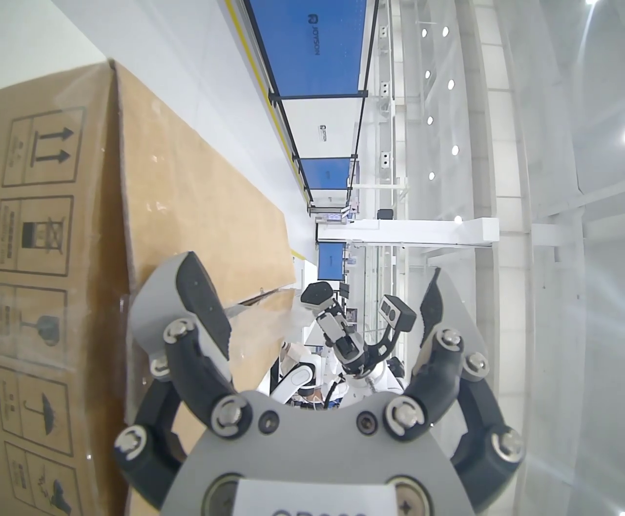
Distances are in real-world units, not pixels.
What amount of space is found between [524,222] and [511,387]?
9.829ft

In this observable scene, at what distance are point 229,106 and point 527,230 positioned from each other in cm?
510.2

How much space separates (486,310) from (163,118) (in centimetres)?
575.6

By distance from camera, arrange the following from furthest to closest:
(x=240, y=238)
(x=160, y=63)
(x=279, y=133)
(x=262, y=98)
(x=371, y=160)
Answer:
(x=371, y=160) > (x=279, y=133) > (x=262, y=98) > (x=160, y=63) > (x=240, y=238)

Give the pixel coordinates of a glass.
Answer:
[46,325]

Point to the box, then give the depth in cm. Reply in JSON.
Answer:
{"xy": [195, 205], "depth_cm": 15.3}

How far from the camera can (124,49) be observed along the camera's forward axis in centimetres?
89.2

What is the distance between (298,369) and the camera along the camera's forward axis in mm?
1905

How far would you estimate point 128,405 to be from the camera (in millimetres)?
95

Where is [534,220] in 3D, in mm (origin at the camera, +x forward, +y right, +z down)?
(3942, 3817, -668)

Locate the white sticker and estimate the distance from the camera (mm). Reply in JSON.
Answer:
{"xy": [312, 499], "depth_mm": 44}

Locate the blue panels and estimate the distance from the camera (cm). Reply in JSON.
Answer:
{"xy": [312, 49], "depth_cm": 221.7}

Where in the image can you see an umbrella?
(45, 405)

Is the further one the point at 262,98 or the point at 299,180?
the point at 299,180

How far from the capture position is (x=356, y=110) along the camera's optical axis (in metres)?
3.08

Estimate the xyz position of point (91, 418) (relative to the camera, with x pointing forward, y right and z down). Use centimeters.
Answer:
(8.8, -9.4, 6.6)

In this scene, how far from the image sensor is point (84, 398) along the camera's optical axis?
0.09 metres

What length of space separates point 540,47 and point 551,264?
3.66 metres

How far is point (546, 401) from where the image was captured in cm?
333.7

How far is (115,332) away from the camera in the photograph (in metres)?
0.10

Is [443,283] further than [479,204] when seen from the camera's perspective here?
No

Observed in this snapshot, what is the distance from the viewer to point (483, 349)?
8.1cm
